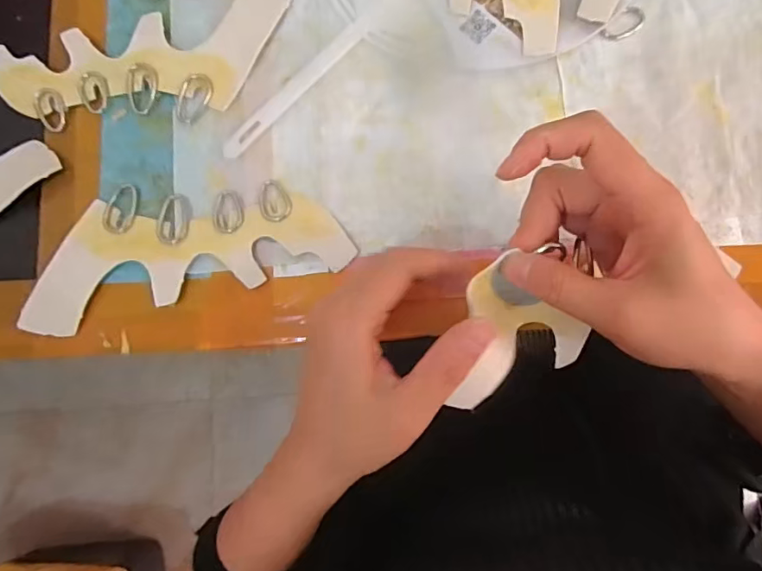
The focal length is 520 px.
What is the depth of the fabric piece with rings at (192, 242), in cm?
34.0
